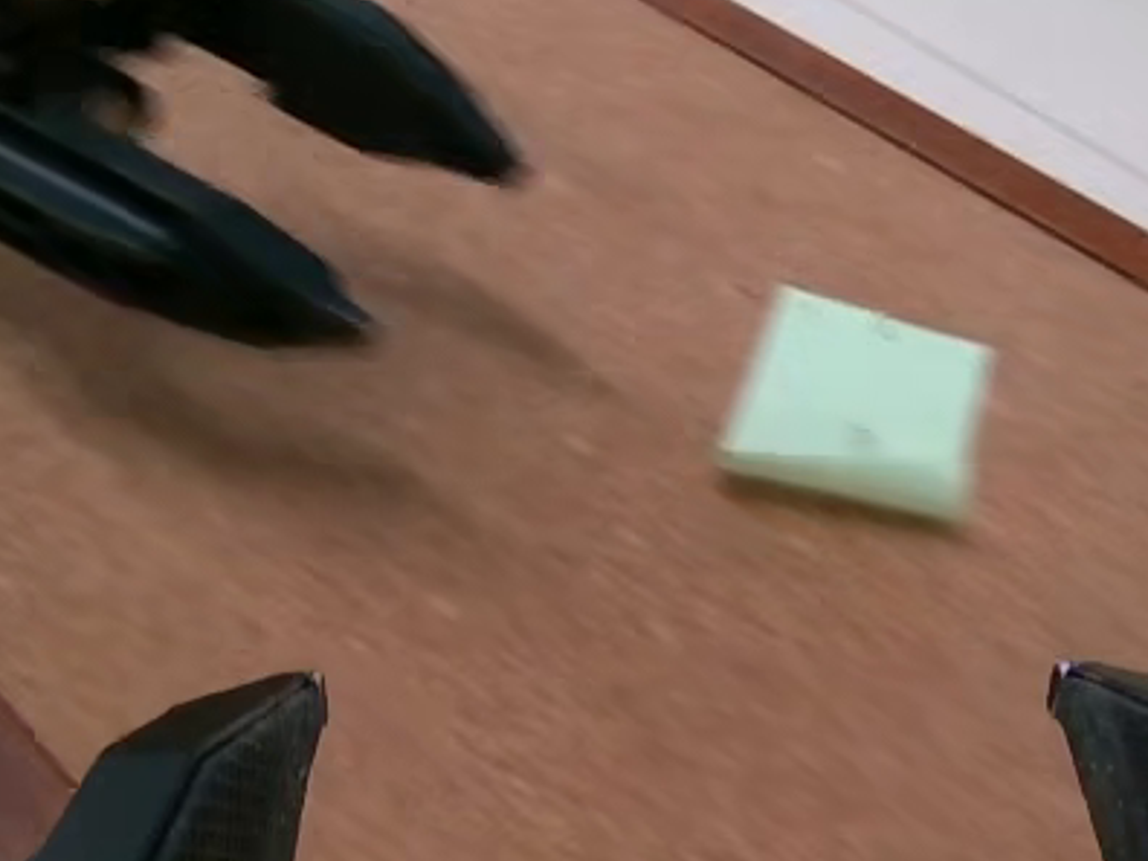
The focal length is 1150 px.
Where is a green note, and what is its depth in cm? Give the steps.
Position in the image: (859, 407)
Endpoints: (748, 376), (976, 443)
Span in the image = √((976 − 748)² + (443 − 376)²) = 238 px
Real span ≈ 5.2 cm
Depth = focal length × real span ÷ span in the image = 1150 × 5.2 ÷ 238 = 25.1 cm
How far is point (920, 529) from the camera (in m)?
0.236
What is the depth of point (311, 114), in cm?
22.2
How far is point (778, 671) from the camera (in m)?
0.217
